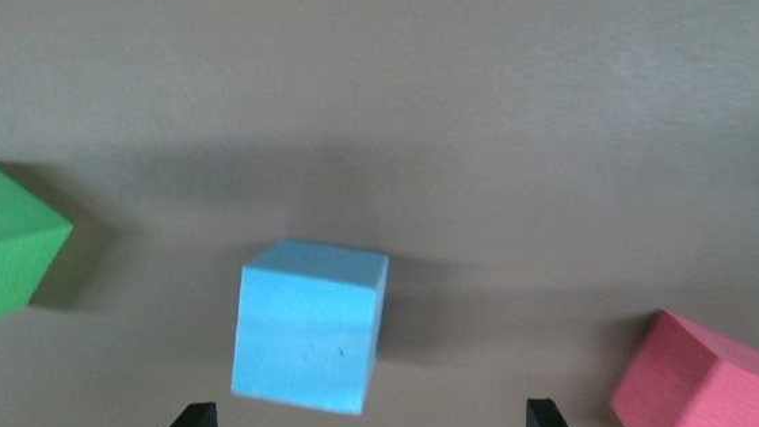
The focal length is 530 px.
If the pink block @ (719, 419) tows the green block @ (16, 233) behind it, which way is the pair heading in the image, left or right?
right

If you reflected this image in a mirror held along its bottom edge, would the reflection show the green block @ (16, 233) to the right or left of the blue block @ (312, 297)?
left

If the camera were centred on the blue block @ (312, 297) and should pan to centre the pink block @ (719, 419), which pan direction would be an error, right or left?
left

